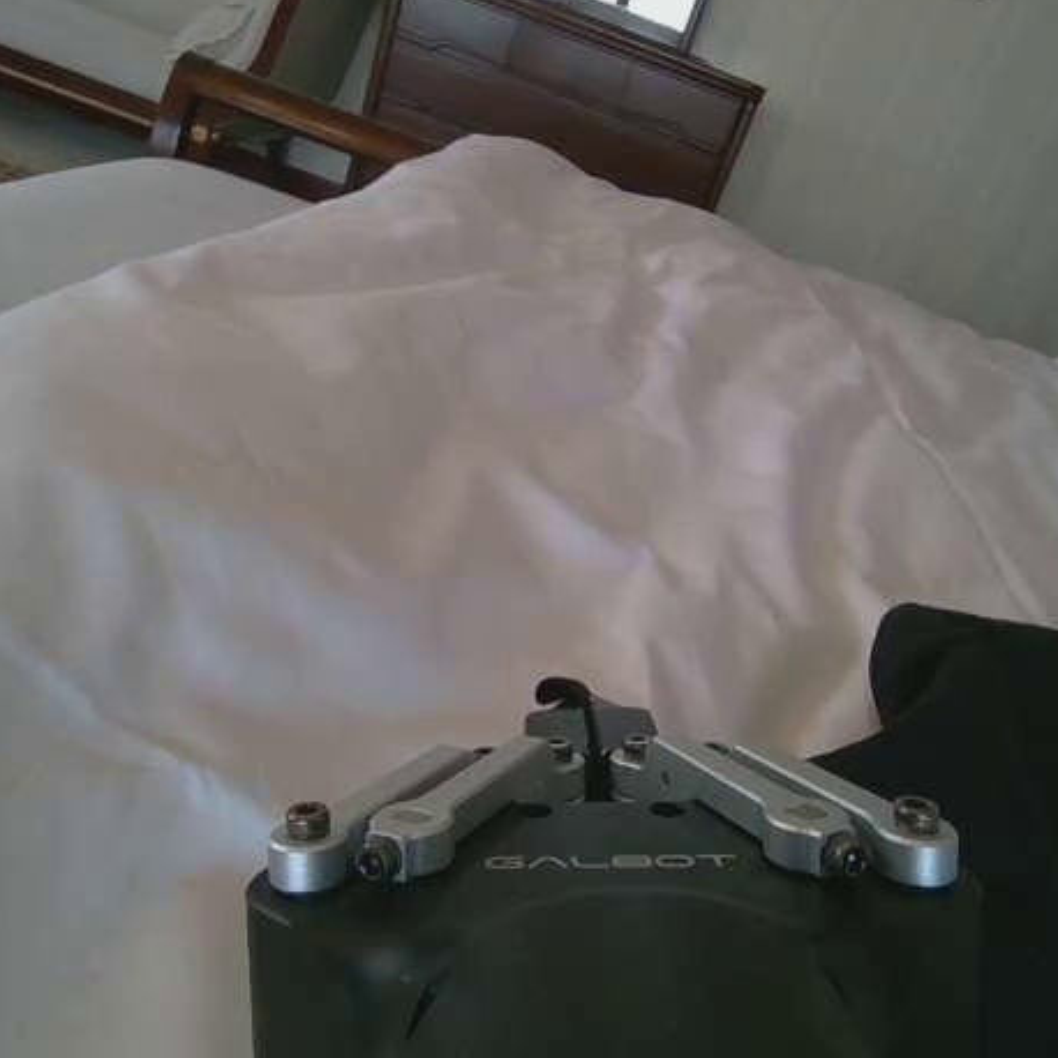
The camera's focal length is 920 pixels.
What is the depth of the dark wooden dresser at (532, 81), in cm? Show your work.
True span ≈ 113.2 cm
Endpoints: (382, 36), (740, 145)
Apparent span = √((740 − 382)² + (145 − 36)²) = 374 px
Distance = focal length × true span / apparent span = 920 × 113.2 / 374 = 278.5 cm
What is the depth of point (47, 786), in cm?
17.8
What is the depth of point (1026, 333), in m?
3.411
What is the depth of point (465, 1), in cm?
267.2
